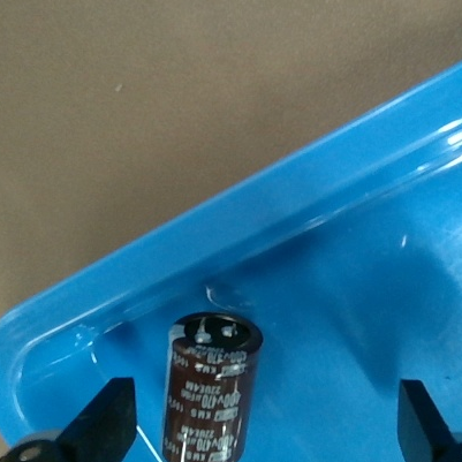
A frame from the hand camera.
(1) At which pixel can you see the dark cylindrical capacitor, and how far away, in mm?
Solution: column 212, row 392, 136 millimeters
